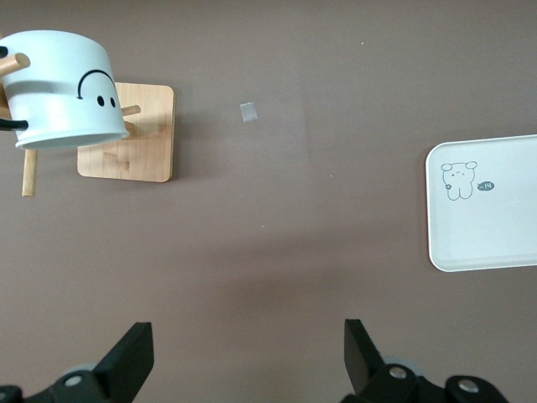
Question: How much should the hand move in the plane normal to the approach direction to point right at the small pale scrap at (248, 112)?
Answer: Left: 2.8 centimeters, then up: 18.2 centimeters.

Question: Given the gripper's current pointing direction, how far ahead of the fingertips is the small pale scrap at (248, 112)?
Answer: 39.7 centimeters.

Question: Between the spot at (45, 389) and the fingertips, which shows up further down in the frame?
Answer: The spot at (45, 389).

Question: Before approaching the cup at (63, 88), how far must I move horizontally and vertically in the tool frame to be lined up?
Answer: Left: 16.4 centimeters, then up: 15.0 centimeters.

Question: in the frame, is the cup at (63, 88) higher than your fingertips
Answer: Yes.

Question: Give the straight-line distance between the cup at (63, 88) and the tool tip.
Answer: 25.1 centimeters.

